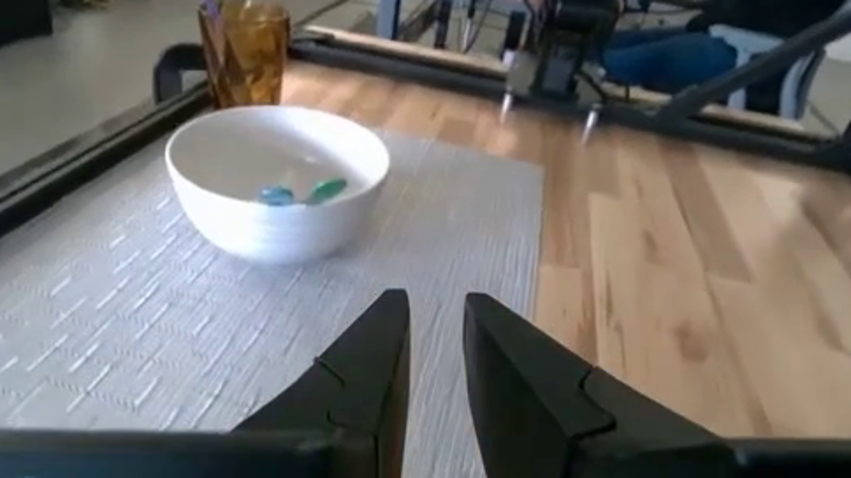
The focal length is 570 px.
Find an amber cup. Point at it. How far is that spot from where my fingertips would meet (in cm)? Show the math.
Where the fingertips would meet: pixel (447, 322), depth ≈ 11.0 cm
Amber cup: pixel (245, 51), depth ≈ 56.7 cm
Forward = object depth - fingertip depth = 56.7 - 11.0 = 45.7 cm
Right of the fingertips ≈ -16.0 cm
Down from the fingertips ≈ -18.9 cm
Straight-line distance = √(forward² + right² + down²) = √(45.7² + (-16.0)² + (-18.9)²) = 52.0 cm
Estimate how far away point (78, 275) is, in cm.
37.6
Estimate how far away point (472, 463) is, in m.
0.29
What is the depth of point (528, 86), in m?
0.76
